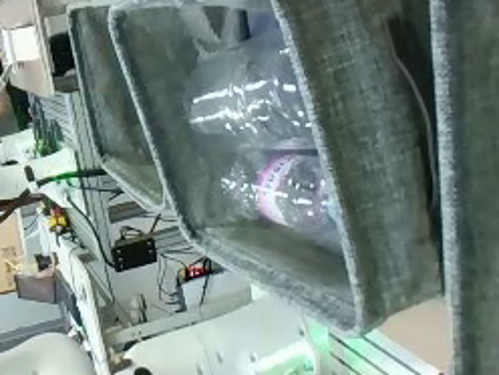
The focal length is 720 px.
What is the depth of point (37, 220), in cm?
289.3
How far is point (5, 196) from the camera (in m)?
2.345
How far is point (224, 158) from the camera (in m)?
0.646
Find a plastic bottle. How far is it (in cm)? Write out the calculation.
Position in the image: (246, 95)
Endpoints: (251, 39), (251, 146)
Size in pixels = 146 - 39 = 107 px
Physical size ~ 8.3 cm
Distance = focal length * physical size / size in pixels = 720 * 8.3 / 107 = 55.9 cm
